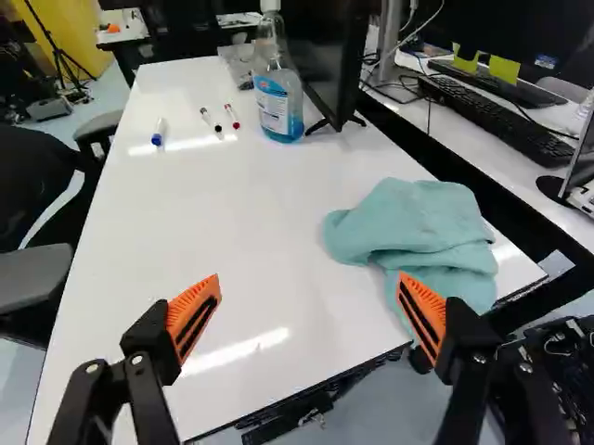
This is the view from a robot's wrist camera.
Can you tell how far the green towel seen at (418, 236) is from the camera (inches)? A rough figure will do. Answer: The depth is 10 inches.
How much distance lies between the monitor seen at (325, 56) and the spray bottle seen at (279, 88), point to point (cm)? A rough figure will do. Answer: roughly 10 centimetres
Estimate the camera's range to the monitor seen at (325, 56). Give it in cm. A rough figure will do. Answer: 41 centimetres from the camera.
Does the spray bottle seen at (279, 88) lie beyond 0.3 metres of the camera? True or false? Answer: true
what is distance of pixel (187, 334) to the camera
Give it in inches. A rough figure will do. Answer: Looks like 5 inches.
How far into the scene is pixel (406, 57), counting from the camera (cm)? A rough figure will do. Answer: 89 centimetres.
